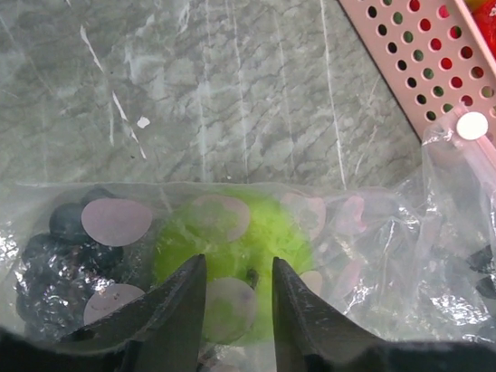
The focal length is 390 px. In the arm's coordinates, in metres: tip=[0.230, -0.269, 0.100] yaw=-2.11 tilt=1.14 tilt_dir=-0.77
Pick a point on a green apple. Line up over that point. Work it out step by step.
Green apple: at (235, 226)
Where the gripper would land: (224, 267)
Offset right in the picture ≈ 0.004 m
Offset up in the picture ≈ 0.017 m
Picture right, in the arm's axes = (cos(yaw), sin(yaw)) = (cos(-2.11), sin(-2.11)) = (-0.513, -0.858)
Picture up, in the arm's axes = (-sin(yaw), cos(yaw)) = (0.858, -0.513)
Move = offset right · picture right + offset up · picture up = 0.004 · (-0.513, -0.858) + 0.017 · (0.858, -0.513) = (0.013, -0.012) m
New position = tip + move = (0.230, -0.269) + (0.013, -0.012) = (0.243, -0.281) m
Length of the move = √(0.013² + (-0.012)²) = 0.018 m
Lined up already (within 0.02 m)? 0.018 < 0.02, so yes
